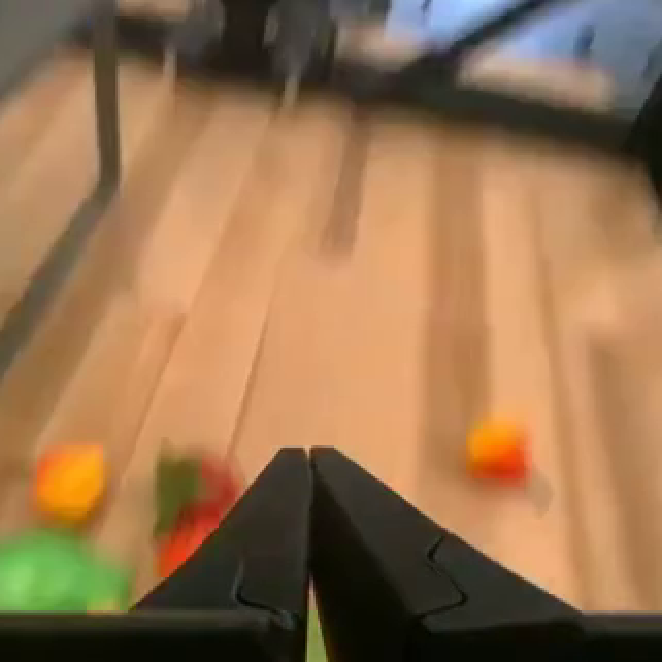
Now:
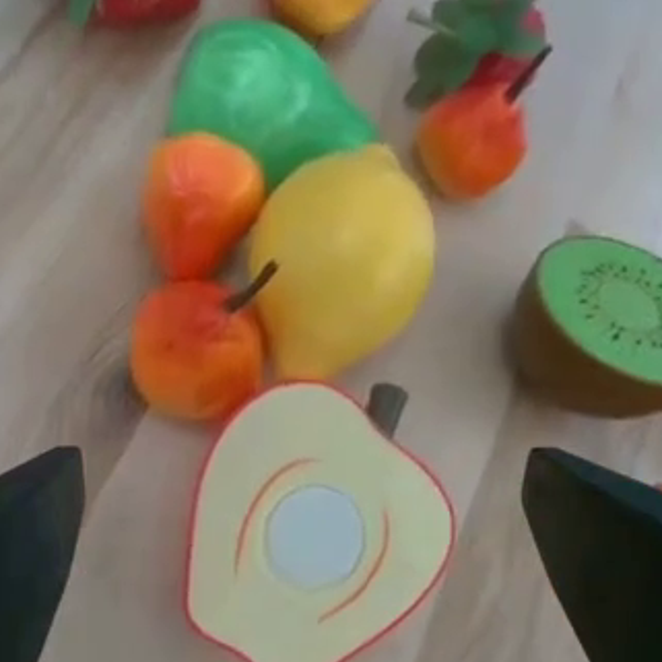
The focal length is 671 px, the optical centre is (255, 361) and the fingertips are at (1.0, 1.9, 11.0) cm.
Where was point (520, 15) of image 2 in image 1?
[197, 472]
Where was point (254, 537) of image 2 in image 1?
out of view
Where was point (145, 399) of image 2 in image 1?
out of view
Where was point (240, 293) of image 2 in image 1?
out of view
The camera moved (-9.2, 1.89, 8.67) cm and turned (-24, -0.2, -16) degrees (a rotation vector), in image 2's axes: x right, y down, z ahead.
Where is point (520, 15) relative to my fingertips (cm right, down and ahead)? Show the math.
Match in image 1: (197, 472)
Lens distortion: small
With the camera's turn undone = (197, 472) rotated by (24, 0.2, 16) degrees = (209, 169)
Shift in x = 209 − 520 = -311 px
Pixels from centre = 209 − 255 = -46 px
Depth = (focal length × move right − pixels from centre × move ahead) ÷ shift = (671 × (-9.2) − (-46) × 8.67) ÷ (-311) = (-6173.2 − (-398.82)) ÷ (-311) = -5774.38 ÷ (-311) = 18.6 cm
Right of the camera = (x − centre x) × depth ÷ focal length = (520 − 255) × 18.6 ÷ 671 = 7.3 cm
Down from the camera = (y − centre y) × depth ÷ focal length = (15 − 361) × 18.6 ÷ 671 = -9.6 cm
From the fingertips = (right, down, depth) − fingertips = (7.3, -9.6, 18.6) − (1.0, 1.9, 11.0) = (6.3, -11.5, 7.6) cm
If I closed now, would that point be between the fingertips? no
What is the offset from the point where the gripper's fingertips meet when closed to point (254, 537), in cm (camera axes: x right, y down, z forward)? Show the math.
Match in image 1: out of view, so can't triangulate
Depth ≈ 13.1 cm
Right of the camera = (x − centre x) × depth ÷ focal length = (254 − 255) × 13.1 ÷ 671 = 0.0 cm
Down from the camera = (y − centre y) × depth ÷ focal length = (537 − 361) × 13.1 ÷ 671 = 3.4 cm
From the fingertips = (right, down, depth) − fingertips = (0.0, 3.4, 13.1) − (1.0, 1.9, 11.0) = (-1.0, 1.5, 2.1) cm
If I closed now, would that point be between the fingertips? no
